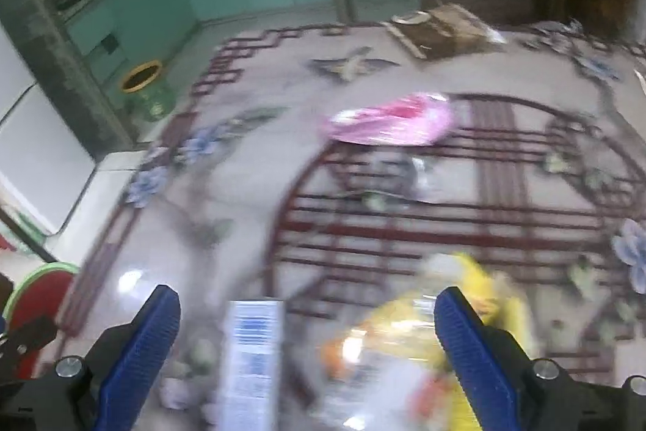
Which 3D move takes the pink bag at x=392, y=128 to the white-blue carton at x=248, y=394, stated as camera left/right, up/down and forward/back distances? (in cm) A rough figure will do. Positive means right and up and forward. Format: JSON Answer: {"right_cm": -13, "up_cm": -20, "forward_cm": -18}
Quick check: is the pink bag at x=392, y=128 narrow enough for fingers that open to 2 cm? Format: JSON Answer: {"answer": false}
